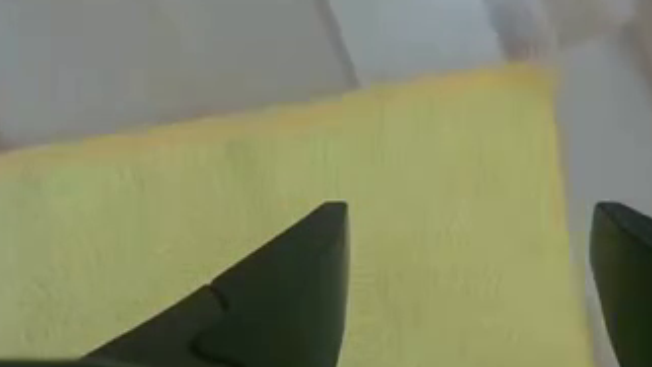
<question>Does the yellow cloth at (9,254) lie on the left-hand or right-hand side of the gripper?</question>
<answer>left</answer>
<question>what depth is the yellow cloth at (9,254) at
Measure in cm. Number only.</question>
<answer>17.5</answer>
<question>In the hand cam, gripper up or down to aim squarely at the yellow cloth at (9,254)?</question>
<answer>down</answer>
